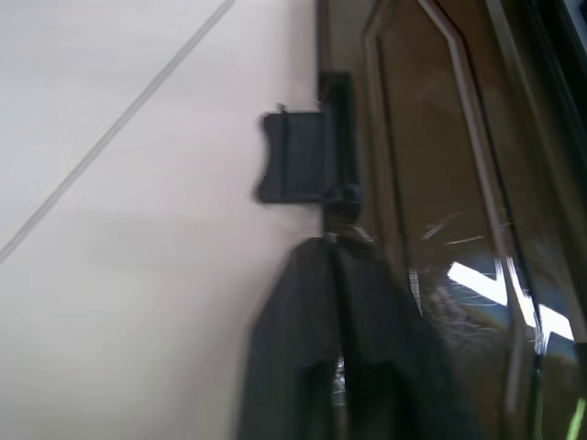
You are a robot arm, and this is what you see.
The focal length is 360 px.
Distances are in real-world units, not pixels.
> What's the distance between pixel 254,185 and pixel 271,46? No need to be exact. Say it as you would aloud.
seven centimetres
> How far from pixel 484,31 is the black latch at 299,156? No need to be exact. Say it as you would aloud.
eight centimetres
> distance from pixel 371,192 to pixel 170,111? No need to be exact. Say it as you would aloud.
eight centimetres
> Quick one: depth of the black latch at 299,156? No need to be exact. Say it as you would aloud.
eleven centimetres
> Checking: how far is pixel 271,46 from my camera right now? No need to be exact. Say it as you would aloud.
fifteen centimetres
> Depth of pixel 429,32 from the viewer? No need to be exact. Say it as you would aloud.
thirteen centimetres
